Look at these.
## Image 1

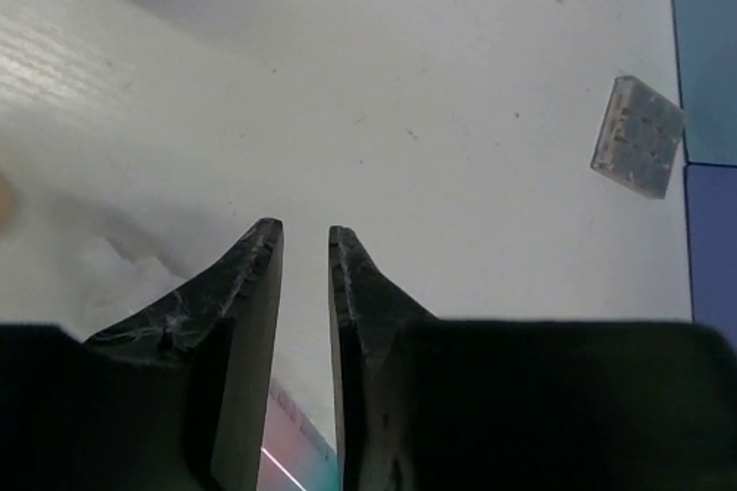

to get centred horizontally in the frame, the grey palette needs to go left.
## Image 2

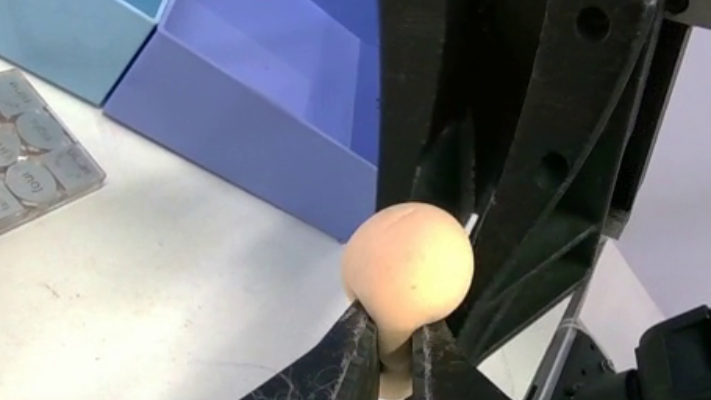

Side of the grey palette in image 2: left.
